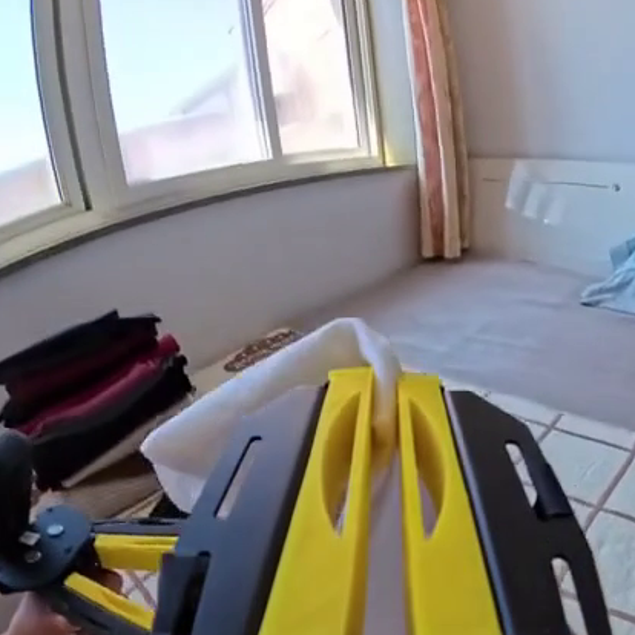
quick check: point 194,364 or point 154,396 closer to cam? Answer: point 154,396
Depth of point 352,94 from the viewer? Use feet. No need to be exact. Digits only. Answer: 6
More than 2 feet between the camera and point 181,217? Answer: yes
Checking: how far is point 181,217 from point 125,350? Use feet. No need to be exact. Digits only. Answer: 2
